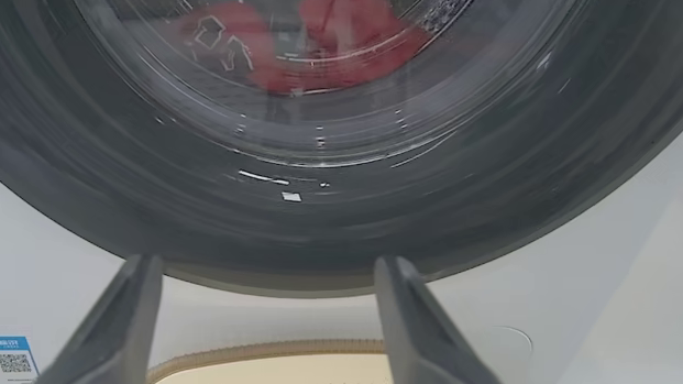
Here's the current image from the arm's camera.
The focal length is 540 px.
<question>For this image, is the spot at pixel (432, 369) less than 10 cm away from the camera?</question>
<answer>Yes.</answer>
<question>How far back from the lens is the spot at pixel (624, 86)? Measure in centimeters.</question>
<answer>About 32.3 cm.</answer>
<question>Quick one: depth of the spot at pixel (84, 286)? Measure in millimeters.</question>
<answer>Close to 376 mm.</answer>
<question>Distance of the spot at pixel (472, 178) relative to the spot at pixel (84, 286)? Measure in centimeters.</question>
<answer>Roughly 28.5 cm.</answer>
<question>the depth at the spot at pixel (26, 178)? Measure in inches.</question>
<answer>Close to 11.3 in.</answer>
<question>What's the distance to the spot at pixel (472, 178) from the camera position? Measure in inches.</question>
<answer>13.6 in, roughly.</answer>
